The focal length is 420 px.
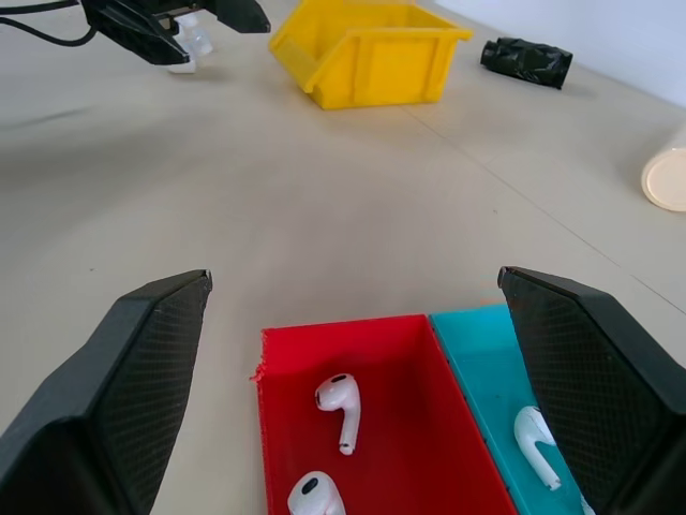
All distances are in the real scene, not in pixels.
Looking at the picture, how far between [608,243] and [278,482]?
29.6 centimetres

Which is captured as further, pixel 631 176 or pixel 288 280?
pixel 631 176

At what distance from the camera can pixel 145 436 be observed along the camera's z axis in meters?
0.066

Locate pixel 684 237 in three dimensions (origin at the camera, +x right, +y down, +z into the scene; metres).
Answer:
(0.281, -0.015, 0.337)

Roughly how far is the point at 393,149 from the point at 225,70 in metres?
0.233

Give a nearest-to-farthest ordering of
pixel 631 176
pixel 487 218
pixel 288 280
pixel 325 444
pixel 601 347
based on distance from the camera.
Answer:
pixel 601 347 < pixel 325 444 < pixel 288 280 < pixel 487 218 < pixel 631 176

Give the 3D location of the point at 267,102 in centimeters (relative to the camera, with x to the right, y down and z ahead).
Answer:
(-7.1, -15.8, 43.3)

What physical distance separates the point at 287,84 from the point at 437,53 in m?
0.165

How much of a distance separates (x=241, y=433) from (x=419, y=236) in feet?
0.584

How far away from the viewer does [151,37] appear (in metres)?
0.280

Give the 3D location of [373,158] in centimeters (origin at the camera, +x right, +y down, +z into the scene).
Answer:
(3.3, -8.7, 37.5)

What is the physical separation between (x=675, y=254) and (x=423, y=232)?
7.81 inches

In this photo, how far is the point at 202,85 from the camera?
0.444 meters

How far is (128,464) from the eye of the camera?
0.061 m

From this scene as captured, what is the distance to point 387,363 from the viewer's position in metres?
0.204

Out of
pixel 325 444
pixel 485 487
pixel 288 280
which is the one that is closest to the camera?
pixel 485 487

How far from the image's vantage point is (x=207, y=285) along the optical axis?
0.341ft

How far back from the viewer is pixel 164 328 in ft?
0.244

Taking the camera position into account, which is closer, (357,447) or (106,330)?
(106,330)

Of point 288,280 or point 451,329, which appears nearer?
point 451,329

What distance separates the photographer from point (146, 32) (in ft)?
0.910

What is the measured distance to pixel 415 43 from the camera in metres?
0.419

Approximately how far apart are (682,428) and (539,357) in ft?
0.099
